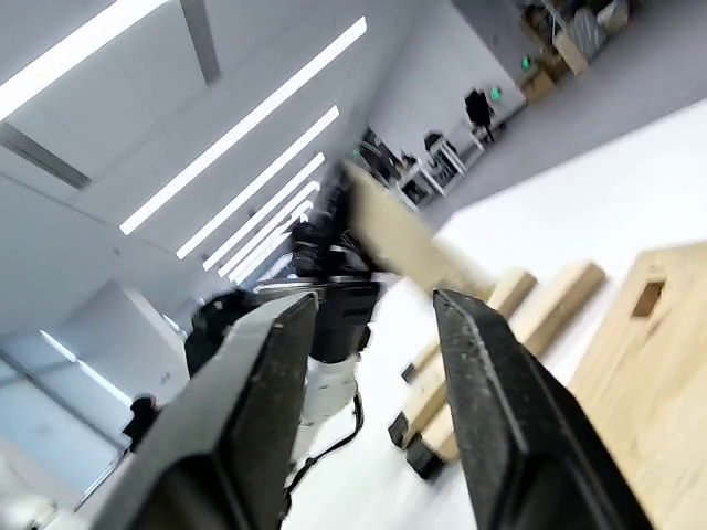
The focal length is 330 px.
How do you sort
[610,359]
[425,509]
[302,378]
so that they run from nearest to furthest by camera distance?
[302,378] → [610,359] → [425,509]

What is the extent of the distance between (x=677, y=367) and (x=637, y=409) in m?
0.031

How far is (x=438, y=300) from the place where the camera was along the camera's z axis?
0.300ft

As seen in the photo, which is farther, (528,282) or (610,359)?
(528,282)

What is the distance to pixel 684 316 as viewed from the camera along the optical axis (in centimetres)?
19.2

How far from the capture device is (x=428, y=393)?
0.356 meters

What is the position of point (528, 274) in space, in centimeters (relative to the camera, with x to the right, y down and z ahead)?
(18.3, -0.8, 38.0)

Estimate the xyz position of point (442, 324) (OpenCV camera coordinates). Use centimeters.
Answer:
(2.0, 1.1, 8.9)

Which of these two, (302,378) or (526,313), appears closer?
(302,378)

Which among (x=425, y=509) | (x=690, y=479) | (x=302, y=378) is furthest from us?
(x=425, y=509)

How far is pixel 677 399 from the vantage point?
16.7cm

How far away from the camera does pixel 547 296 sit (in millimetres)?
306

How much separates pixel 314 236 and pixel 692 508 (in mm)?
251

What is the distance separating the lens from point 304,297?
0.090 meters

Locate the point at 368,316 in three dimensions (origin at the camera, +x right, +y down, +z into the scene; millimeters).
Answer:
(2, 27, 261)

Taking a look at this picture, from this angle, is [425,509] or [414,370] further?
[414,370]

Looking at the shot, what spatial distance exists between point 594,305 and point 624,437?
0.465ft

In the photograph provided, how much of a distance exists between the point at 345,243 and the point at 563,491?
0.224 metres

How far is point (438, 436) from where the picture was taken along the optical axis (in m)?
0.293

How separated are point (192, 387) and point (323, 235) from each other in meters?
0.204

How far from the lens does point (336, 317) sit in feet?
0.810

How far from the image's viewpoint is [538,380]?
0.198 ft

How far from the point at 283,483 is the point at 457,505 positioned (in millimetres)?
238
